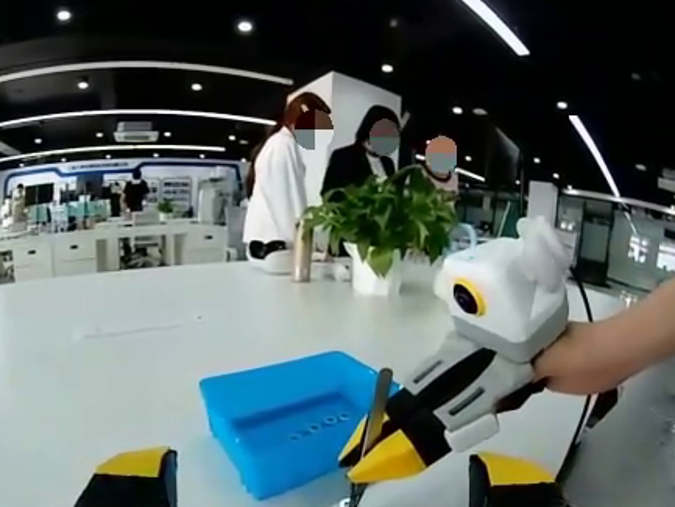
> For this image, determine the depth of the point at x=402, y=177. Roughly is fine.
Approximately 81 cm.
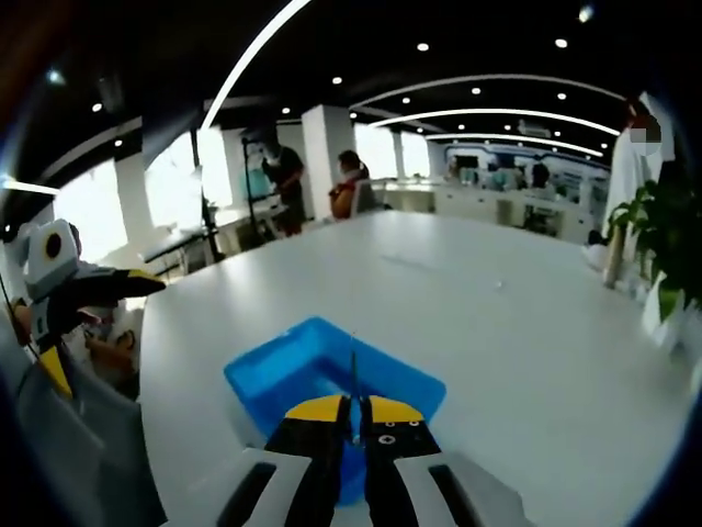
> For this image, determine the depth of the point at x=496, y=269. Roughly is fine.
Approximately 45 cm.
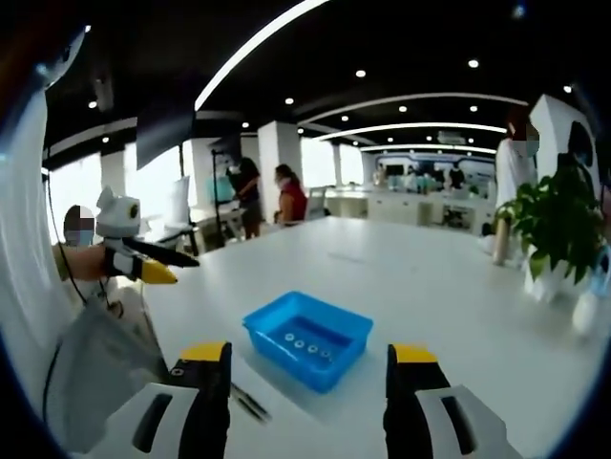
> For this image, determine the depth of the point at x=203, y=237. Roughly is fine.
Approximately 262 cm.
